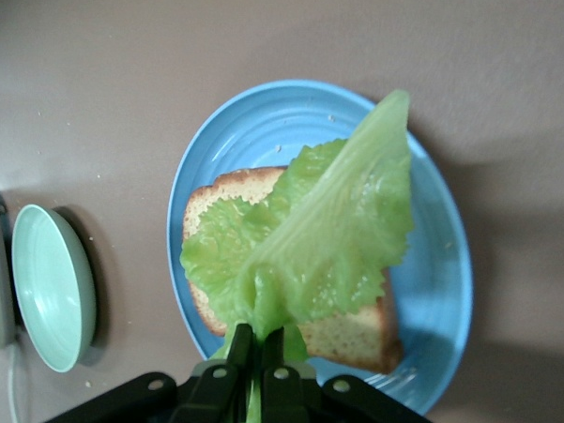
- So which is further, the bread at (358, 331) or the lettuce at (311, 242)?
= bread
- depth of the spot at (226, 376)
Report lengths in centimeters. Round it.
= 12
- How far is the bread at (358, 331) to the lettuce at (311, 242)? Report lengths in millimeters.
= 75
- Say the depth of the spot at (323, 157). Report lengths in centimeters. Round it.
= 13
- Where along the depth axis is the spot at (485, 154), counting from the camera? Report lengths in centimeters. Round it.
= 16
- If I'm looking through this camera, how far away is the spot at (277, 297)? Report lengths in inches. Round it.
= 5
